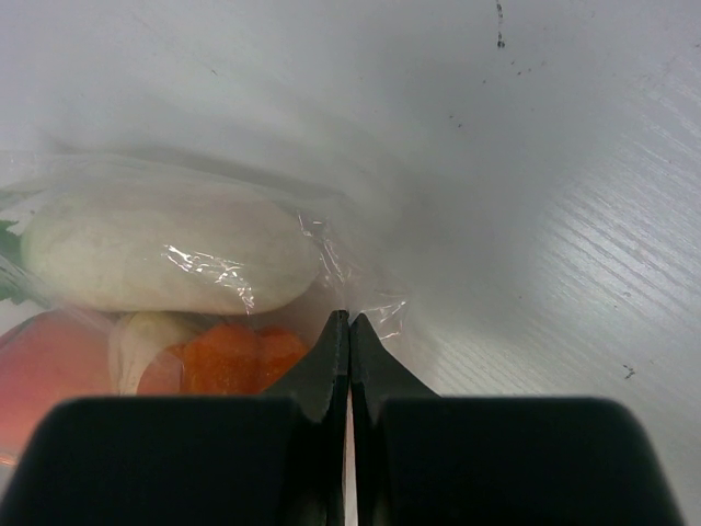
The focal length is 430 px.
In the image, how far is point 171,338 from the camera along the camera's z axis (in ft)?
0.502

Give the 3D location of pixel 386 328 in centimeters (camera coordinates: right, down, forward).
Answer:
(1.0, 2.2, 14.4)

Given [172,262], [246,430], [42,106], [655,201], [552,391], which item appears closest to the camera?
[246,430]

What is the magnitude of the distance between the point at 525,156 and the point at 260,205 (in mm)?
89

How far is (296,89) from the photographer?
0.139 meters

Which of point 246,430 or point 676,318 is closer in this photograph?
point 246,430

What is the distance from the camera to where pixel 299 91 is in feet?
0.456

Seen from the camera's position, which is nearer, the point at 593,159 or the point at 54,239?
the point at 593,159

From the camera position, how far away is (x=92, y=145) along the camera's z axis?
18.9 cm

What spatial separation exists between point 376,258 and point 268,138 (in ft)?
0.185

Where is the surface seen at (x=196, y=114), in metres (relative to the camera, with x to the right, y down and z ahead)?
(-0.060, -0.056, 0.160)

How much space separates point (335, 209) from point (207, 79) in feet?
0.230

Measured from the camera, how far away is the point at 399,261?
13.9cm

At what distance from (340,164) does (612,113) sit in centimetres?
7.8

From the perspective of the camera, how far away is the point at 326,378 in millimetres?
87

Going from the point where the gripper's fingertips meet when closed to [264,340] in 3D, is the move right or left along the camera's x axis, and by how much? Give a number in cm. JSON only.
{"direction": "left", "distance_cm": 3.0}

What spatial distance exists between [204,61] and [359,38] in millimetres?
63

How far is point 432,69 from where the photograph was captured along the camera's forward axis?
0.400ft

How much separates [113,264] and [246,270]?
51 mm

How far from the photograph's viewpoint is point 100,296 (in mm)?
159

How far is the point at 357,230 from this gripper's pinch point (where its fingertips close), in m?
0.032

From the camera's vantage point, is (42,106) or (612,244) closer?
(612,244)

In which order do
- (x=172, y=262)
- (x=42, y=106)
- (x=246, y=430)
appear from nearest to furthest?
(x=246, y=430) → (x=172, y=262) → (x=42, y=106)

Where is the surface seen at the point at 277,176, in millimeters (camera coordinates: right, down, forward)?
(-28, -31, 151)

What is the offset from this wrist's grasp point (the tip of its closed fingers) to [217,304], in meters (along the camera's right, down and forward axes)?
(-0.048, -0.005, 0.003)

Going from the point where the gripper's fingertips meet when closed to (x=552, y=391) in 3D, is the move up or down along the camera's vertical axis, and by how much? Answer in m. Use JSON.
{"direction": "down", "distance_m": 0.020}

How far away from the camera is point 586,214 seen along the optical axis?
0.379ft
